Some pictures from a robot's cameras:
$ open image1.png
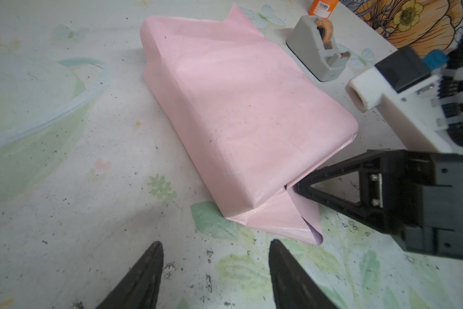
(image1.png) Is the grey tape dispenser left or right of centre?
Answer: Right.
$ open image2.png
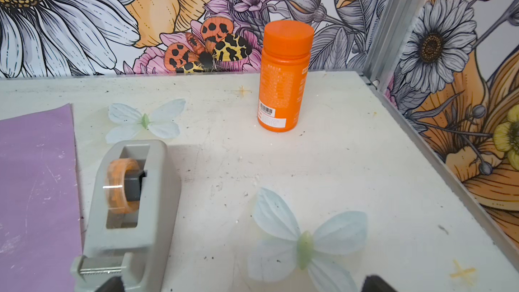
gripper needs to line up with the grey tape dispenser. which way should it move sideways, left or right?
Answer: Left.
